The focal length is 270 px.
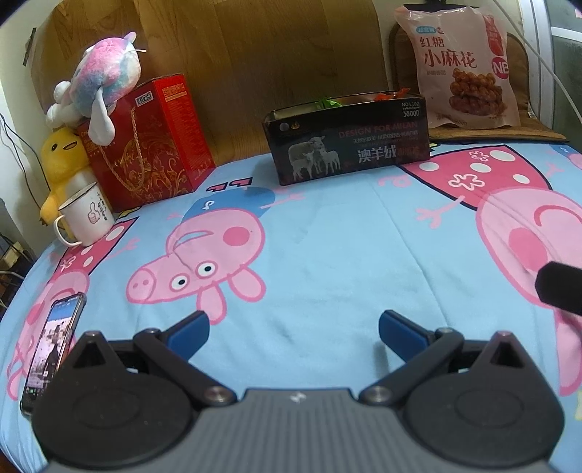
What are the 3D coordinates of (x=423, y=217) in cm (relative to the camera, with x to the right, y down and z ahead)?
(11.4, -2.9, 22.6)

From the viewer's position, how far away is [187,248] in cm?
27.6

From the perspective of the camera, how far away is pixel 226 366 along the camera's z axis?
0.527 ft

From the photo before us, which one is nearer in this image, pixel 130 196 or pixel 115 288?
pixel 115 288

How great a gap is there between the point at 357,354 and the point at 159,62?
22.14 inches

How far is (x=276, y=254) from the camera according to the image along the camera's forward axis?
0.235m

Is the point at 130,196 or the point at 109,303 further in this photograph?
the point at 130,196

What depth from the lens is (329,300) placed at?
7.26 inches

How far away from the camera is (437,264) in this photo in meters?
0.183

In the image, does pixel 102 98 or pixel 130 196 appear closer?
pixel 102 98

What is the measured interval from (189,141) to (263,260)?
0.976 ft

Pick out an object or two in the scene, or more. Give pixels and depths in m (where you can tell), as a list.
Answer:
- plush toy (98, 80): 0.271 m
- black open box (349, 140): 0.301 m
- yellow duck plush (60, 160)
- phone (51, 346)
- white mug (86, 215): 0.342 m
- red gift box (146, 142): 0.359 m

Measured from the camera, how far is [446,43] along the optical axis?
0.305 metres

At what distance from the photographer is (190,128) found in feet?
1.323

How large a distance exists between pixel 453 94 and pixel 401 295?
0.396 m

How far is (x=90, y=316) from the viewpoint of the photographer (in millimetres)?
224

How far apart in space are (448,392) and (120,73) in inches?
19.87

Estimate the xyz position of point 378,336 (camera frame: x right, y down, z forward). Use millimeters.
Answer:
(49, 53, 155)
